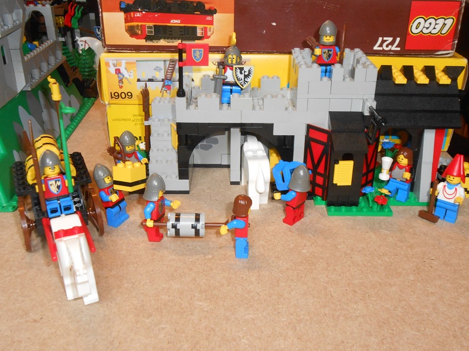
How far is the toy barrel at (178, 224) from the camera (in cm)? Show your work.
Opposite edges: (141, 221), (224, 224)
Real size ≈ 5.3 cm
Size in the image = √((224 − 141)² + (224 − 221)²) = 83 px
Focal length ≈ 510 px
Distance from the camera = focal length × real size ÷ size in the image = 510 × 5.3 ÷ 83 = 32.6 cm
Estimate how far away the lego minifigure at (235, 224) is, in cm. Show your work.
Opposite edges: (240, 194), (236, 257)
Real size ≈ 4.1 cm
Size in the image = √((240 − 236)² + (257 − 194)²) = 63 px
Distance from the camera = focal length × real size ÷ size in the image = 510 × 4.1 ÷ 63 = 33.2 cm
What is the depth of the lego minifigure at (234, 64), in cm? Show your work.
Opposite edges: (234, 32), (222, 104)
Real size ≈ 5.3 cm
Size in the image = √((234 − 222)² + (104 − 32)²) = 73 px
Distance from the camera = focal length × real size ÷ size in the image = 510 × 5.3 ÷ 73 = 37.0 cm
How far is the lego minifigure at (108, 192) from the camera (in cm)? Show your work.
Opposite edges: (99, 163), (118, 226)
Real size ≈ 4.7 cm
Size in the image = √((118 − 99)² + (226 − 163)²) = 66 px
Distance from the camera = focal length × real size ÷ size in the image = 510 × 4.7 ÷ 66 = 36.3 cm
